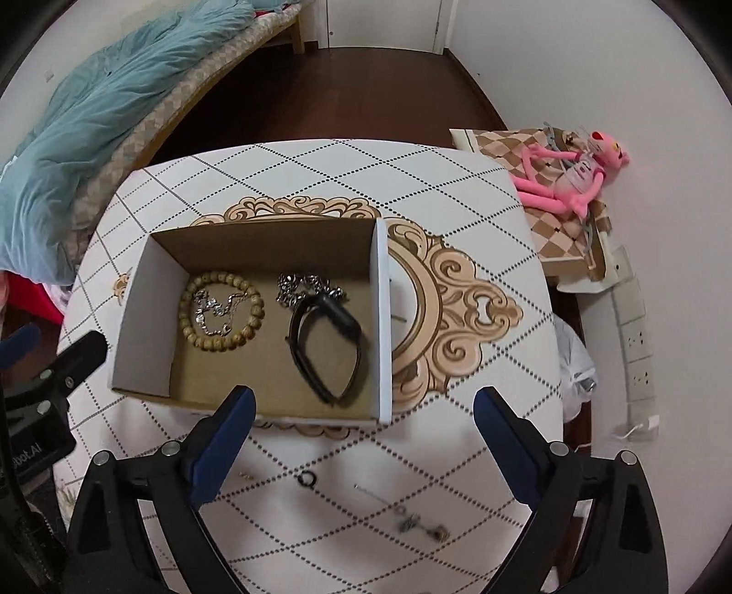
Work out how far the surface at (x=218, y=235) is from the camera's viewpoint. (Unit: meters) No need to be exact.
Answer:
0.18 meters
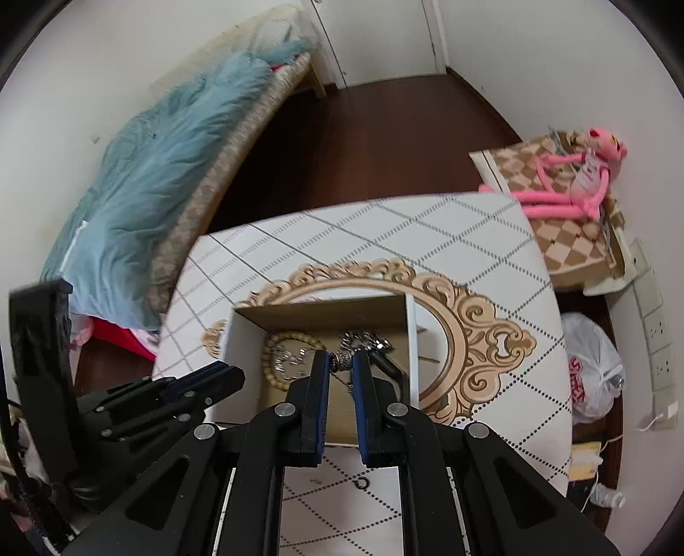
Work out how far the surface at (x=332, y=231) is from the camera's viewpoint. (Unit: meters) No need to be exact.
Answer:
0.36 meters
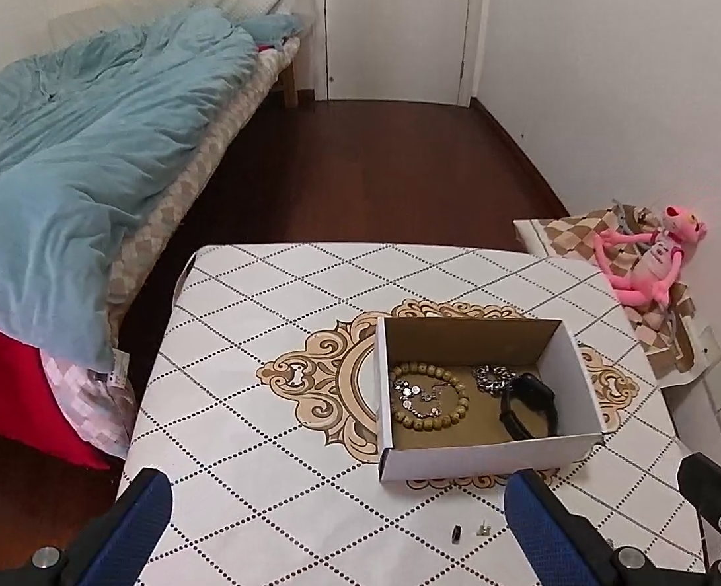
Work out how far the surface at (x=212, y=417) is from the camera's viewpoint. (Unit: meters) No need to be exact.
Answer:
0.34 meters
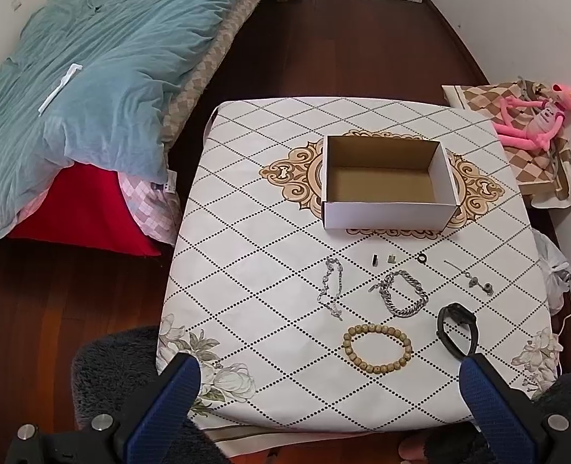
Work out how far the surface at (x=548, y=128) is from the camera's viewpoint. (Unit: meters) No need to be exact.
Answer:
0.61 meters
